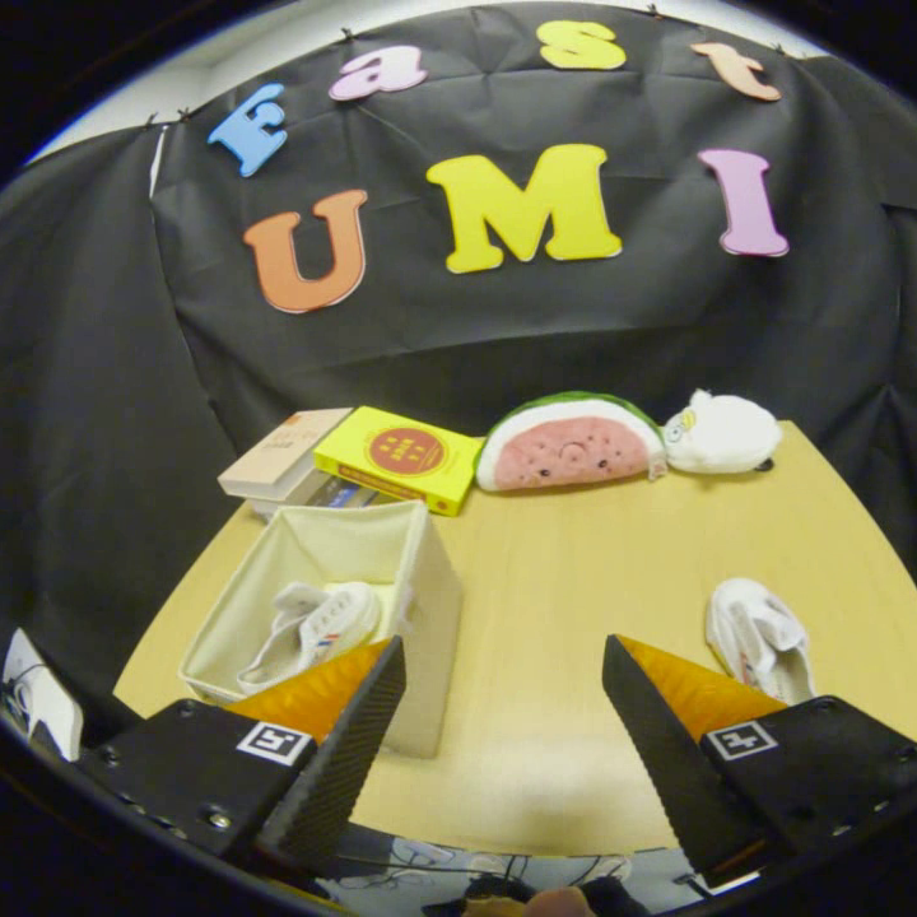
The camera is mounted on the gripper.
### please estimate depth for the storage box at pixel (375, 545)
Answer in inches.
Around 18 inches.

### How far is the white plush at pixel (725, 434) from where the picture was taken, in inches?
Around 22 inches.

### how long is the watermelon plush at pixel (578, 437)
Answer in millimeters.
Around 274 millimeters.

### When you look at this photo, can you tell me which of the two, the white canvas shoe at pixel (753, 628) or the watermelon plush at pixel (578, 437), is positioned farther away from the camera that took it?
The watermelon plush.

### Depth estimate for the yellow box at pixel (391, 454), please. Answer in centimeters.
Around 66 centimeters.

